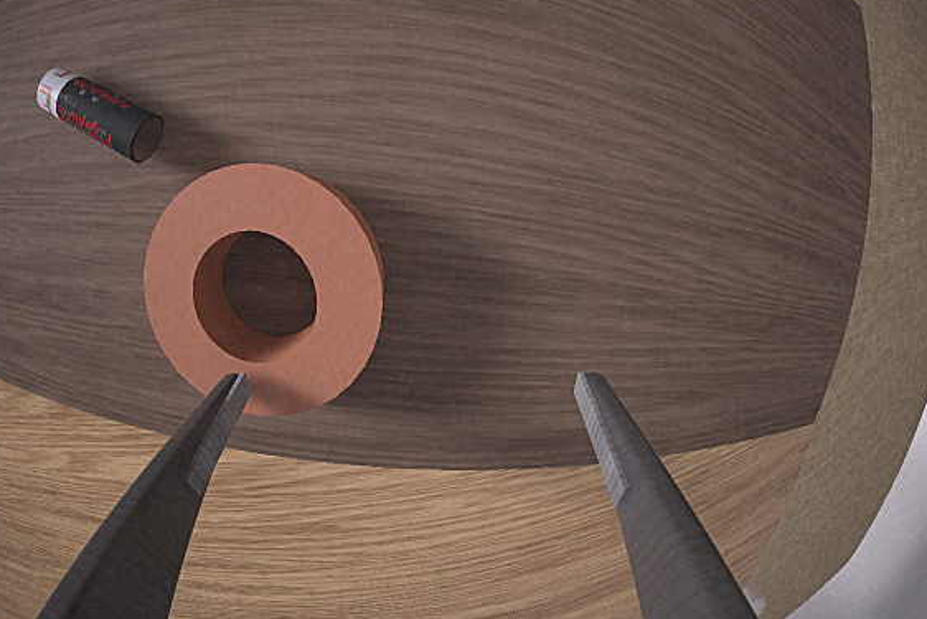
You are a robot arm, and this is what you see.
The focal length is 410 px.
Is the roll of tape at column 208, row 316 less than 8 centimeters from the gripper's fingertips?
Answer: Yes
what in-plane offset gets the end effector aligned with the battery at column 101, row 114 in the wrist cam view
Answer: 8.3 centimeters left / 6.8 centimeters up
Follow the gripper's pointing line: does it get within 3.5 centimeters of the spot at column 418, row 101?
Answer: No
how do i move the hand so it points straight at the spot at column 640, row 296, left/right and up/down
Answer: 7.3 centimeters right / 0.2 centimeters up
In the approach direction, what's the distance between the fingertips and the spot at column 640, row 296?
Answer: 3.7 centimeters
